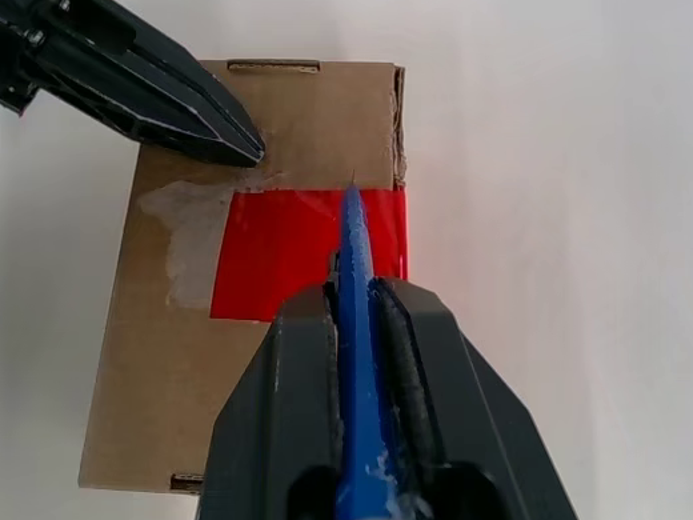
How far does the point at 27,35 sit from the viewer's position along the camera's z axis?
0.448 feet

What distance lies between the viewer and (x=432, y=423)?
62mm

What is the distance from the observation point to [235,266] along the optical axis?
0.167m

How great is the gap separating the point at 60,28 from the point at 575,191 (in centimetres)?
21.1

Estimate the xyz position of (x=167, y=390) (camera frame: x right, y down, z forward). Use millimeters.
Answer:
(-52, 38, 152)

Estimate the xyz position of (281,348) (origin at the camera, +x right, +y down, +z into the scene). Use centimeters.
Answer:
(-0.9, 1.2, 6.9)

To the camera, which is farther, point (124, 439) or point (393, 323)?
point (124, 439)

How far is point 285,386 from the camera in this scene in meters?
0.065

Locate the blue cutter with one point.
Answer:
(351, 247)

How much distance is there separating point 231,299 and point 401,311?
0.097m

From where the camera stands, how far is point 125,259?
16.7 cm

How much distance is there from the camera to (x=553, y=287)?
229 millimetres

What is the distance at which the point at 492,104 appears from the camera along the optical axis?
25.5cm

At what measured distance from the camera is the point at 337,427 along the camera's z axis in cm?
6.3

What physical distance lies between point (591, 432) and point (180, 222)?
0.581 ft

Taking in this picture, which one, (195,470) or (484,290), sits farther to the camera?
(484,290)

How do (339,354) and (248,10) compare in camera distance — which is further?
(248,10)
